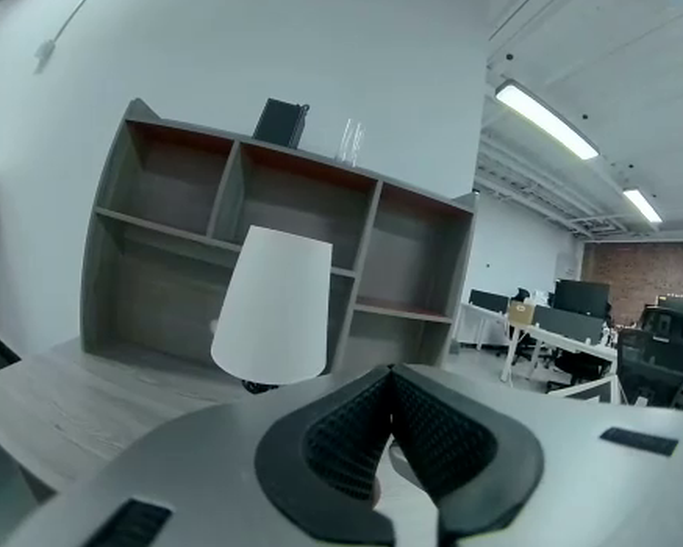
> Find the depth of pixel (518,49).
It's 99.5 cm away.
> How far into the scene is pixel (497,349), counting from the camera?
Roughly 342.9 cm from the viewpoint.
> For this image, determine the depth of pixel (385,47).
It's 56.6 cm away.
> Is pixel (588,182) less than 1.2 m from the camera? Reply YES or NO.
NO
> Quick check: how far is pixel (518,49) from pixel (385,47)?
About 155.4 cm, straight-line.
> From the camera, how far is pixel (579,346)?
It's 144.4 cm away.
